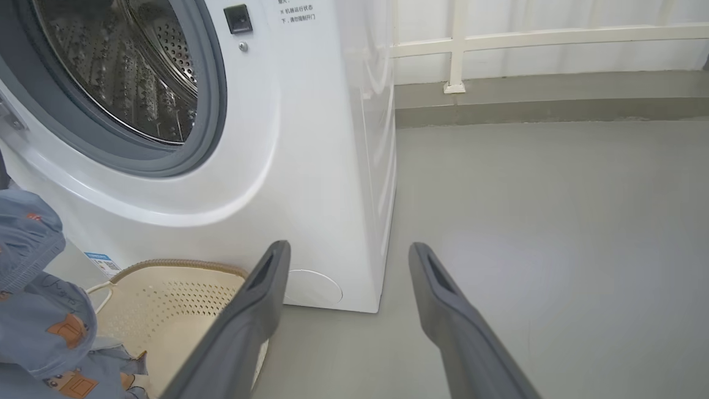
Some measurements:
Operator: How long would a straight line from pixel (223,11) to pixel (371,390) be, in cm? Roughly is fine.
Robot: roughly 47cm
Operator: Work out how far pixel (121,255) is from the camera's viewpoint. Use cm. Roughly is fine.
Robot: I'd estimate 51cm.
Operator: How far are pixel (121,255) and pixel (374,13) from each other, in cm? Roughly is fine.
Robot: My estimate is 57cm.
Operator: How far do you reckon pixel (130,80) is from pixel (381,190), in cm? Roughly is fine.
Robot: Approximately 44cm.
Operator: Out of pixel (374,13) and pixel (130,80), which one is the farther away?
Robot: Pixel (130,80) lies farther out.
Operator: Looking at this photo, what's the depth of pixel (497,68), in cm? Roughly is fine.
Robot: Depth: 105cm.
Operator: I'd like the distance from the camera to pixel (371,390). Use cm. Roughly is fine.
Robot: Maybe 41cm.
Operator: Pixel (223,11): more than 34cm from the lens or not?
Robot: No
